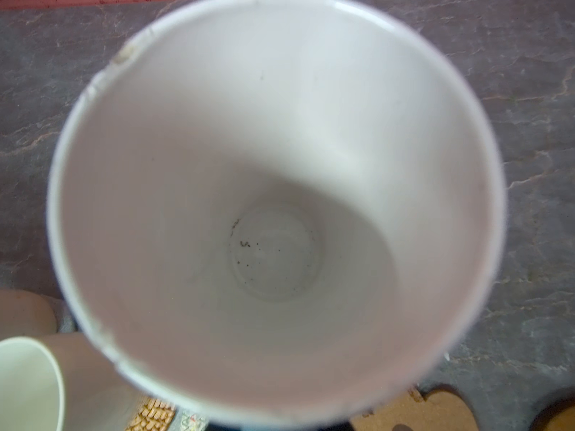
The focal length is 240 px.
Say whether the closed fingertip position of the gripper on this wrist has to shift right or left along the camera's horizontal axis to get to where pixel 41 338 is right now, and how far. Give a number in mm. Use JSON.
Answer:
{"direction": "left", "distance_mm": 137}

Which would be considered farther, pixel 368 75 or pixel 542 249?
pixel 542 249

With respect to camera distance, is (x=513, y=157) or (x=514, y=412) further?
(x=513, y=157)

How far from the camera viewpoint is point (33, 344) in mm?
133

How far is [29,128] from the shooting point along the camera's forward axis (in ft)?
1.110

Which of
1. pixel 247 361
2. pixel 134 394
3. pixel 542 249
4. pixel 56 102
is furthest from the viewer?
pixel 56 102

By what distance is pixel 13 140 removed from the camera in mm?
333

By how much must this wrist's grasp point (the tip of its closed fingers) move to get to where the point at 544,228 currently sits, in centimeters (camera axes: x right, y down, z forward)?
(23.7, -3.8, 13.6)

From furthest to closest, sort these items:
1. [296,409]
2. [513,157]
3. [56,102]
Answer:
[56,102], [513,157], [296,409]

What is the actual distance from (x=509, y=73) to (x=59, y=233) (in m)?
0.409

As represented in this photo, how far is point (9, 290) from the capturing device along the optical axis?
0.214 m

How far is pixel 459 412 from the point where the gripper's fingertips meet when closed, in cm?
18.8

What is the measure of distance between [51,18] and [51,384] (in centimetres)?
59.5

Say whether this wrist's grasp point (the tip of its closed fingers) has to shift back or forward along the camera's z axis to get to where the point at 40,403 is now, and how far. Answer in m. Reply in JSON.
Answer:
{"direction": "forward", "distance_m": 0.069}

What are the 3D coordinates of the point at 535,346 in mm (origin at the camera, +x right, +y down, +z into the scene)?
(195, 97, 205)

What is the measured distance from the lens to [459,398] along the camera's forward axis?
19.4 centimetres

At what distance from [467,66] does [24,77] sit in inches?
25.95

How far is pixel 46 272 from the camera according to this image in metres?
0.264

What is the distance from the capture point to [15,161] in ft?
1.053

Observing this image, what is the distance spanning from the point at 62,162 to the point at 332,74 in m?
0.059

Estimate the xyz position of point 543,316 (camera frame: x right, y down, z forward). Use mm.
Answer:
(207, 77, 211)

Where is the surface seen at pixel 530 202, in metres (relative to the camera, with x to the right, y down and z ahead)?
(0.227, -0.012, 0.239)

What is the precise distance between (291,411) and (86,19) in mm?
630

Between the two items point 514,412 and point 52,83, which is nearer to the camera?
point 514,412

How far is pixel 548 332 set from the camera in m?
0.207

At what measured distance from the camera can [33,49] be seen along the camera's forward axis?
397 mm

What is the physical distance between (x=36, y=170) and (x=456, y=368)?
52.2 centimetres
